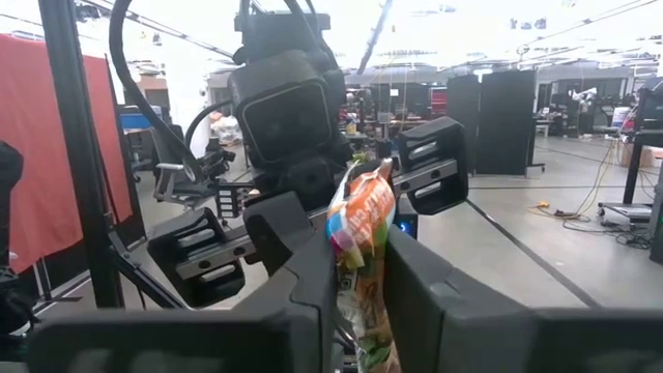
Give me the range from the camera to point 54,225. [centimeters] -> 238.1cm
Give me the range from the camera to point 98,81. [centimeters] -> 273.5cm
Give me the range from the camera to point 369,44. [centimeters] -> 526.3cm
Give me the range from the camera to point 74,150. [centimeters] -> 54.1cm
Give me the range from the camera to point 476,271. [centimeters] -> 271.5cm
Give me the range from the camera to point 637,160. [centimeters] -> 351.2cm
